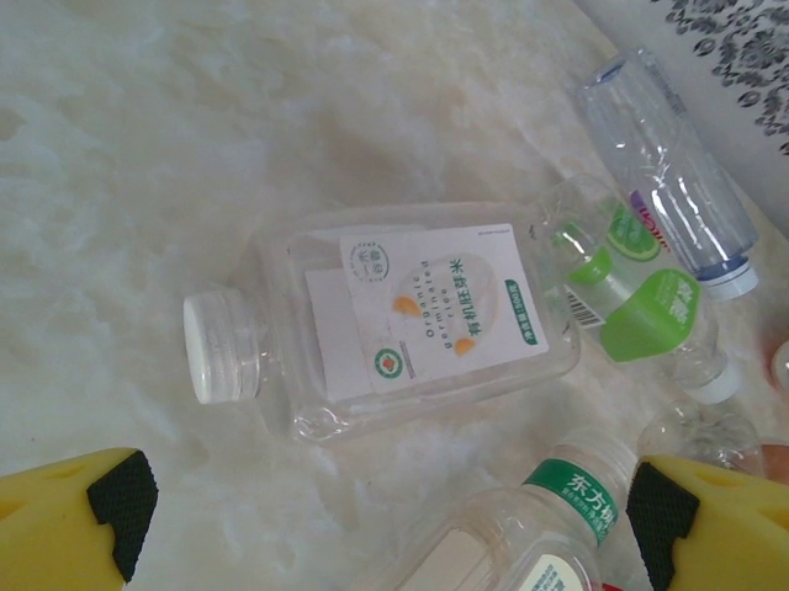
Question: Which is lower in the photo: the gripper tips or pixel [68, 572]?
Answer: pixel [68, 572]

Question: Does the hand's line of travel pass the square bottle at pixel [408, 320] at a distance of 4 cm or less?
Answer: yep

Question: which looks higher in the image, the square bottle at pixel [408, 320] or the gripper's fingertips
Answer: the square bottle at pixel [408, 320]

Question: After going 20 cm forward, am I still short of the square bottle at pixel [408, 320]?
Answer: nope

